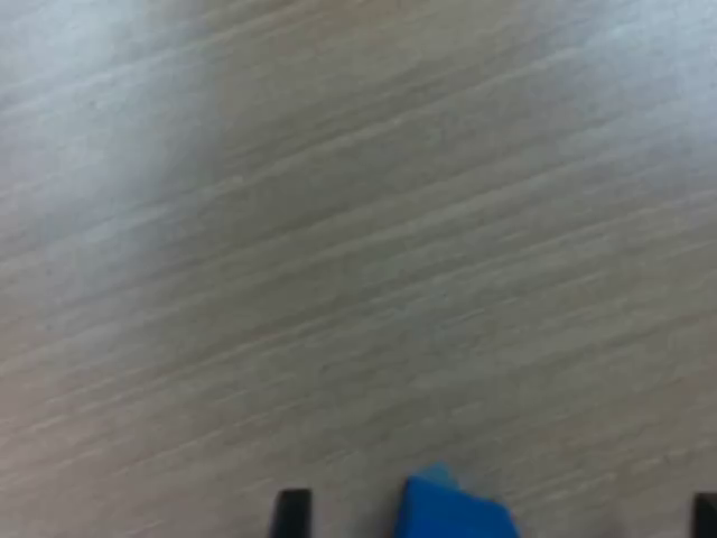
**Question:** Any idea how far point (117,49) is from point (689,59)?
A: 14.5 centimetres
B: 21.2 centimetres
**Answer:** A

**Question:** Estimate the distance from the camera to point (644,80).
A: 34.0 centimetres
B: 17.4 centimetres
**Answer:** B

**Question:** Could you tell me how far apart point (582,121) and point (650,484) really are?
A: 5.3 centimetres
B: 9.3 centimetres
**Answer:** B

**Question:** How far into the scene is point (650,484), counting from the camera?
A: 9.0 centimetres
B: 4.7 centimetres
C: 17.3 centimetres
**Answer:** C

**Question:** depth from camera for point (689,59)
A: 17.4 centimetres
B: 26.1 centimetres
**Answer:** A

**Question:** Find out if point (582,121) is farther than 12 centimetres from the camera
A: No
B: Yes
**Answer:** B

